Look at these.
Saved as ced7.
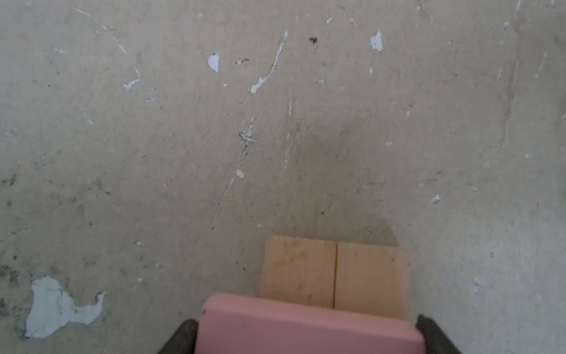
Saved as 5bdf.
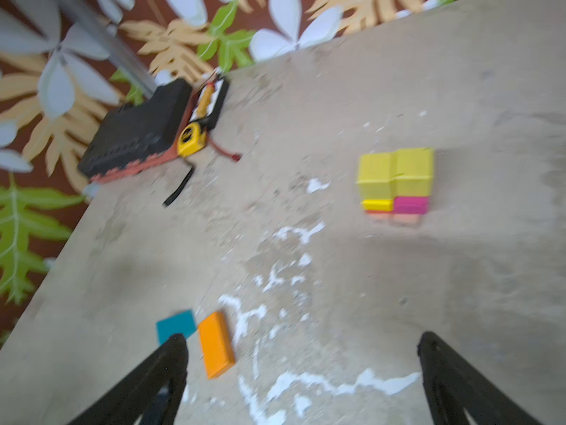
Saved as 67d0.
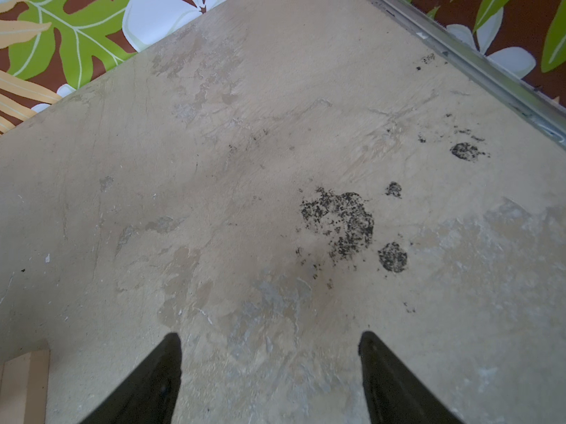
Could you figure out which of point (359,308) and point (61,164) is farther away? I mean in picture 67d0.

point (61,164)

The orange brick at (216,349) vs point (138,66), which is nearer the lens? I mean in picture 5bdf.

orange brick at (216,349)

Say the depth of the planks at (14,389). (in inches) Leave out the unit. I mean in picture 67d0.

6.5

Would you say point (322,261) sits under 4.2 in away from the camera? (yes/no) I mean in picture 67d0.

no

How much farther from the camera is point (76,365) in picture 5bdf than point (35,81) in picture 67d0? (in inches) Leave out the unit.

2.3

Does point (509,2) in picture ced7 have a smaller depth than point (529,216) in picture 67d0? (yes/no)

yes

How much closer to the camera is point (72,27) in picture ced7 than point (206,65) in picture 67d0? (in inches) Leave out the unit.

5.1

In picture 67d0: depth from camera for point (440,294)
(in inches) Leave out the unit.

6.2

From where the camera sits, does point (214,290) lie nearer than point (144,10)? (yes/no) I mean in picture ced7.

yes

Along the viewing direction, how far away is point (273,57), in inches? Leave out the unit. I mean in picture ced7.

5.5

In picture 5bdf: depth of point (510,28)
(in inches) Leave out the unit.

11.6

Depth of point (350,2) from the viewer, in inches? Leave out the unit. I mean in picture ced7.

5.5

